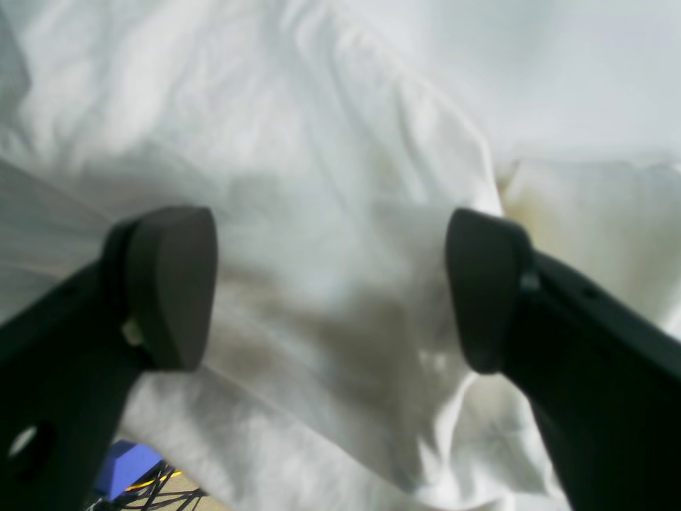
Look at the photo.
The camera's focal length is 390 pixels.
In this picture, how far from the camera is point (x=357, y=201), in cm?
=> 16.3 cm
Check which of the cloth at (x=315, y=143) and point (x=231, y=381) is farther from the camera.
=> the cloth at (x=315, y=143)
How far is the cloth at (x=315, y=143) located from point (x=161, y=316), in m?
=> 0.111 m
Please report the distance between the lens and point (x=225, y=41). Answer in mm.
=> 157 mm
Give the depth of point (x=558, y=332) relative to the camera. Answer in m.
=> 0.066 m
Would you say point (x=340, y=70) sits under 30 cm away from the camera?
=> yep
